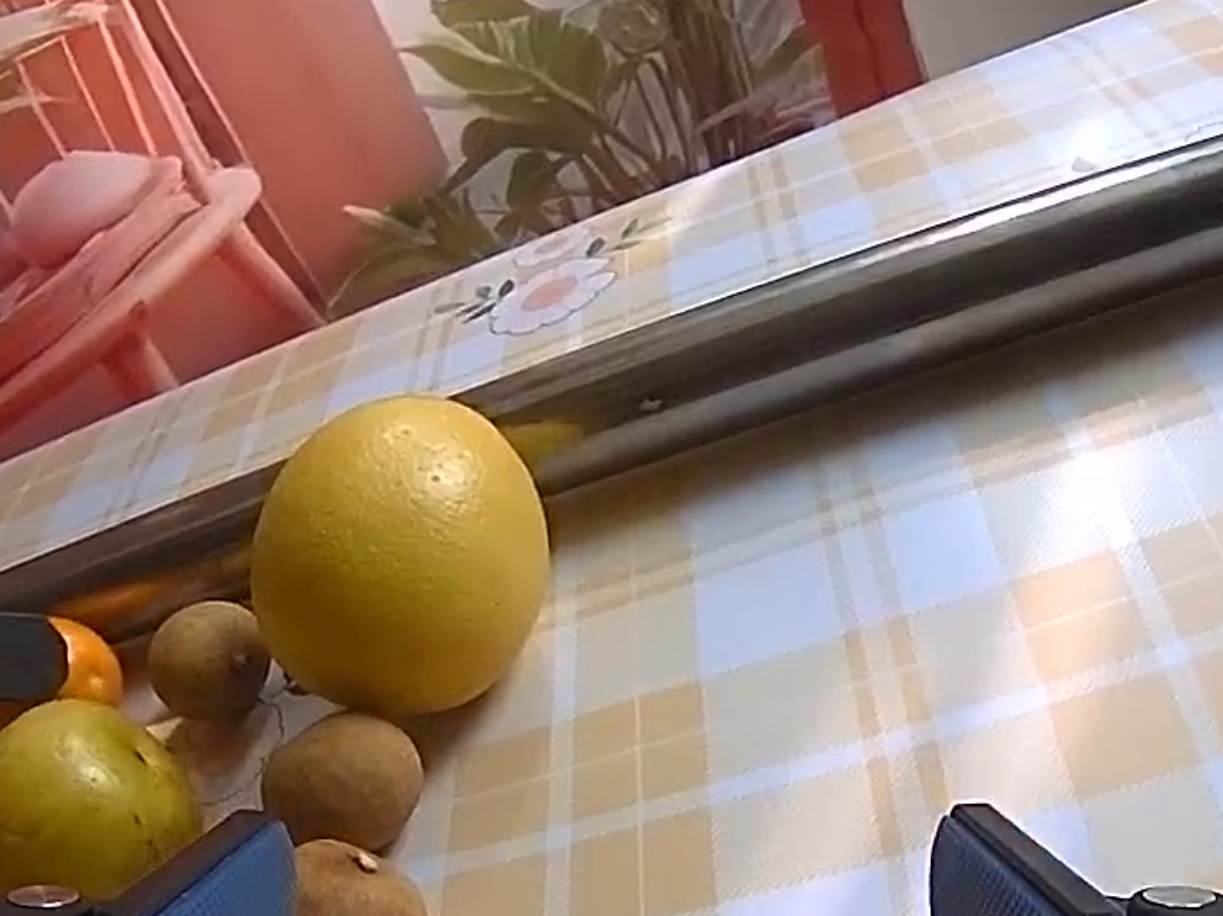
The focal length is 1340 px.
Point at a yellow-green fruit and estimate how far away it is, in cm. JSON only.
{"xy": [81, 802], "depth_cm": 21.9}
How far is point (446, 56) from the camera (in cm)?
76.3
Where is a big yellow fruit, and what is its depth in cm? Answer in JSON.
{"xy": [398, 537], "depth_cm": 22.8}
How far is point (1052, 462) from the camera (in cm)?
23.7
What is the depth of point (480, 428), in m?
0.244
